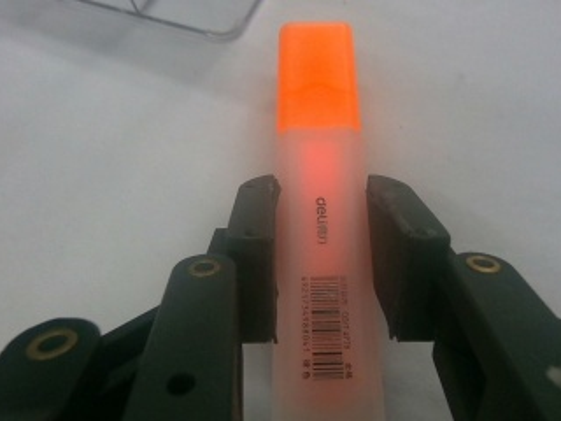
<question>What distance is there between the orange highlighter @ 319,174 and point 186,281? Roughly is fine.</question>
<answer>Roughly 40 mm</answer>
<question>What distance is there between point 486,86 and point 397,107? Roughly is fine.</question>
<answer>Roughly 34 mm</answer>
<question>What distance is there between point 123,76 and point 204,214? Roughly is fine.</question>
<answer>Roughly 67 mm</answer>
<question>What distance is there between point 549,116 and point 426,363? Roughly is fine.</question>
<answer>Roughly 94 mm</answer>
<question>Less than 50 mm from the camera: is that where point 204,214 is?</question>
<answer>No</answer>
